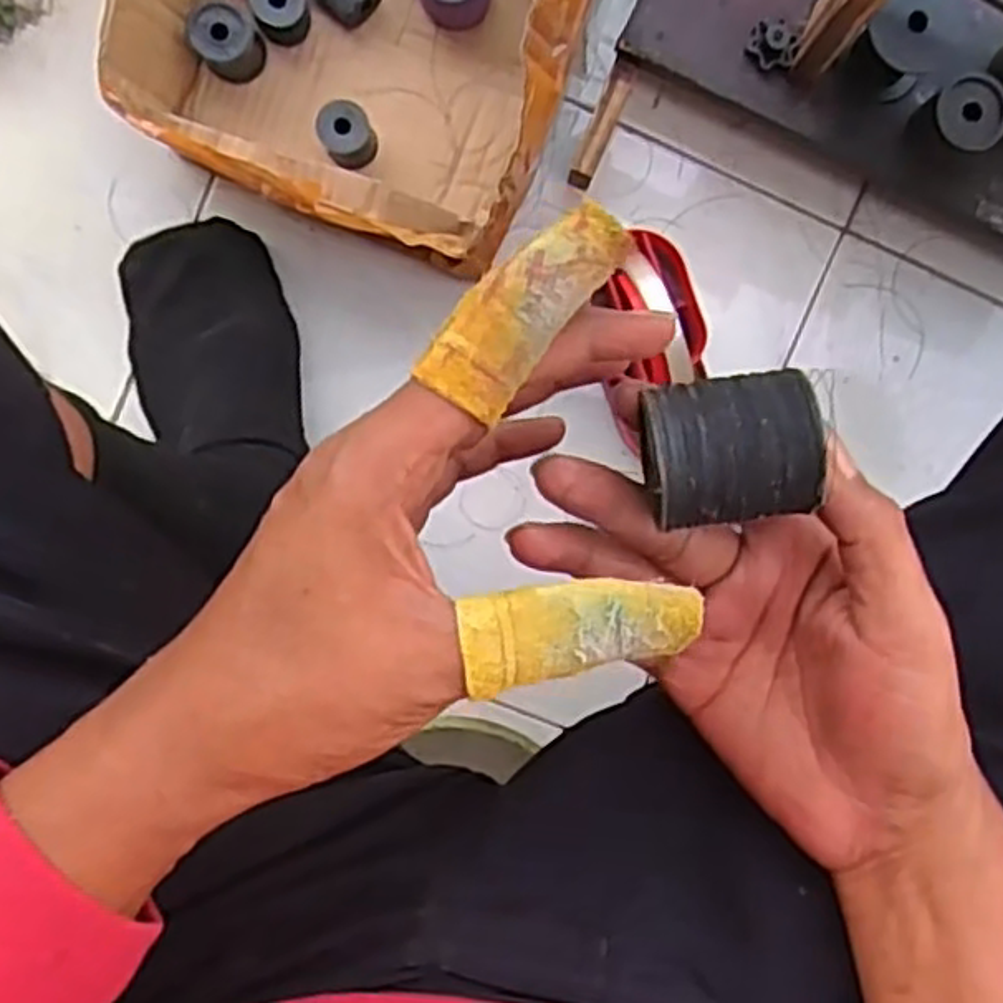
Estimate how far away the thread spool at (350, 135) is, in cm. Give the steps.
Endpoints: (327, 102), (364, 167)
Physical span ≈ 4.8 cm
Span in the image = √((364 - 327)² + (167 - 102)²) = 75 px
Focal length ≈ 1030 px
Depth = focal length · physical span / span in the image = 1030 · 4.8 / 75 = 65.9 cm
